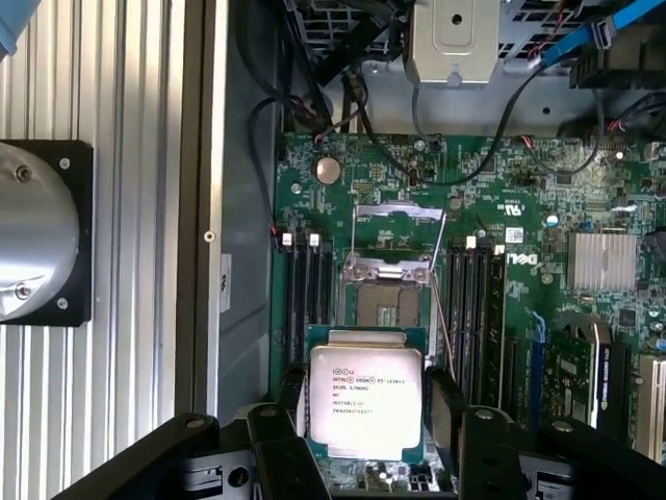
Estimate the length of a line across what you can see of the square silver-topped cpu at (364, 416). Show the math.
Actual span ≈ 3.9 cm
Edges: (363, 458), (367, 345)
Span in the image = √((367 − 363)² + (458 − 345)²) = 113 px
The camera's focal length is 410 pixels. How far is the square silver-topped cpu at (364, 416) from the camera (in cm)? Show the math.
Distance = focal length × actual span / span in the image = 410 × 3.9 / 113 = 14.2 cm
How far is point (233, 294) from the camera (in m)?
0.229
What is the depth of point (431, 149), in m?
0.312
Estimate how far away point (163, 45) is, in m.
0.351
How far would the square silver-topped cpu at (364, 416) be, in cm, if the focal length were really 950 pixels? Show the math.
Distance = focal length × actual span / span in the image = 950 × 3.9 / 113 = 32.8 cm
